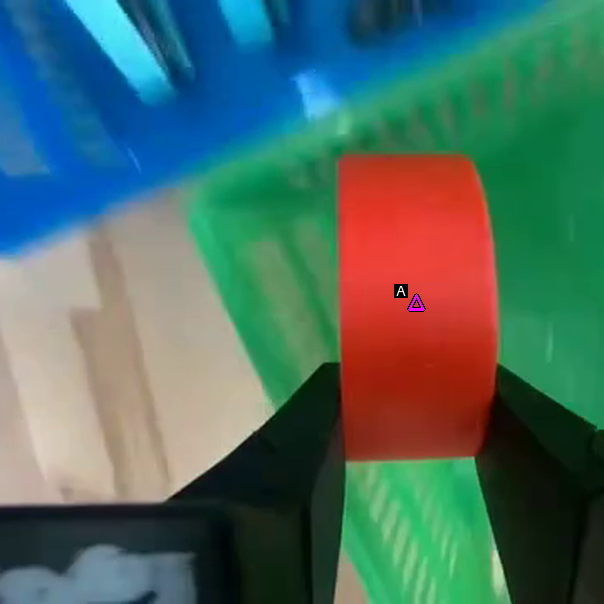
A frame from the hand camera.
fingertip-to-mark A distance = 3.0 cm
